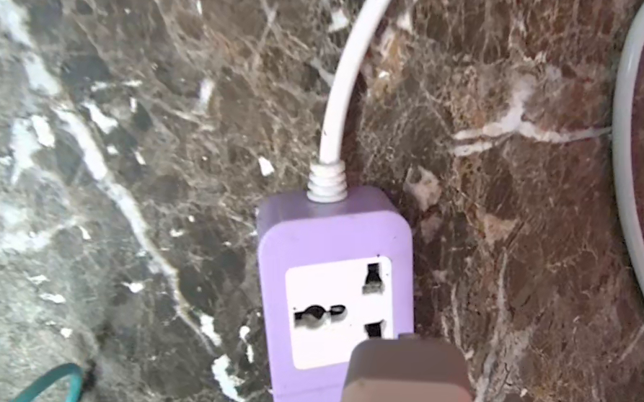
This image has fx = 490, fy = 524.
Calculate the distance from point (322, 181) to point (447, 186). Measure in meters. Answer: 0.053 meters
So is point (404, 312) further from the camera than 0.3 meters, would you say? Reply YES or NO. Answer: NO
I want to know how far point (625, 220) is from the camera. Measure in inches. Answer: 7.5 inches
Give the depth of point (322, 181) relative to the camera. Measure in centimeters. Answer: 16.1 centimeters
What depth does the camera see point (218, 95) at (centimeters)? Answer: 16.7 centimeters
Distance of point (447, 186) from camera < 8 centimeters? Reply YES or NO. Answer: NO
